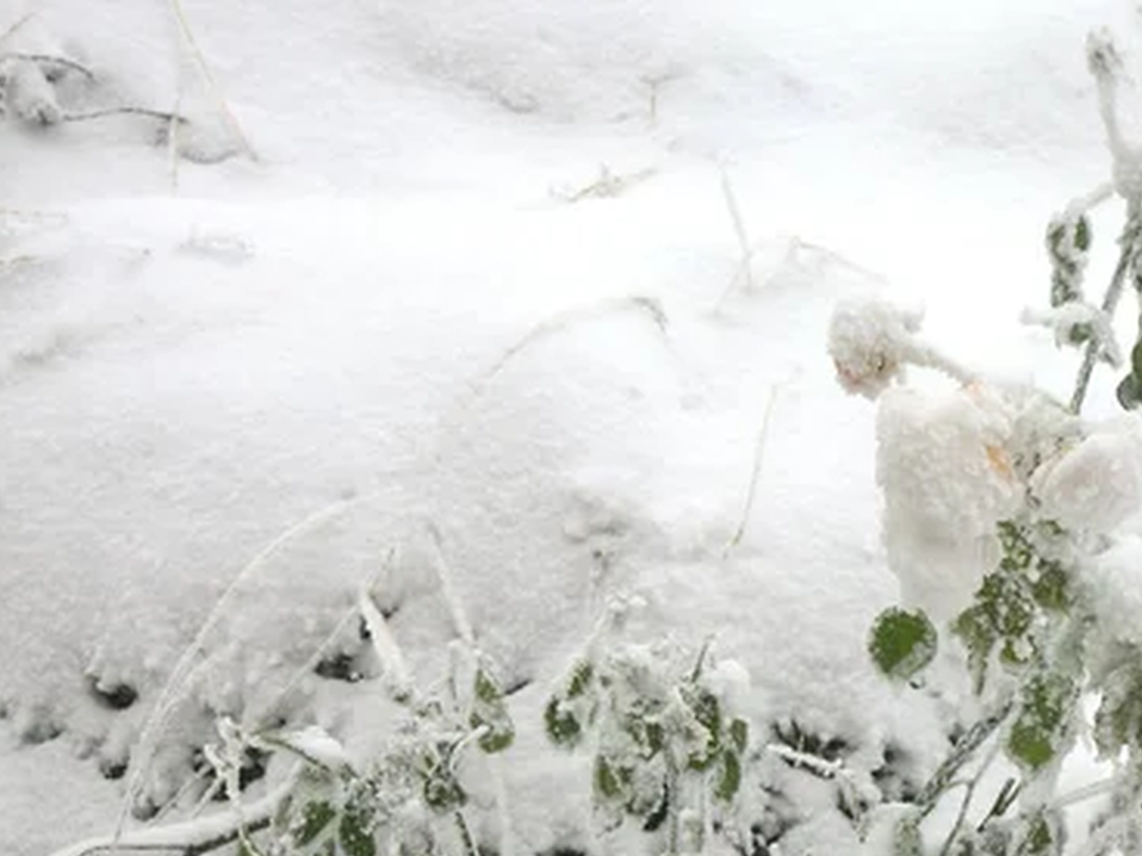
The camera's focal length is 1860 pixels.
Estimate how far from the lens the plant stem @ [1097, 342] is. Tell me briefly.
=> Estimated at 80.6cm.
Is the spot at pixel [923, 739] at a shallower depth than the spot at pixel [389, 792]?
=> no
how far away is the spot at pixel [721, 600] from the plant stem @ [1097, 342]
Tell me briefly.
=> Roughly 34.8cm in a straight line.
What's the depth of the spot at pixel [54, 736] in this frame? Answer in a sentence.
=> The depth is 112.4cm.
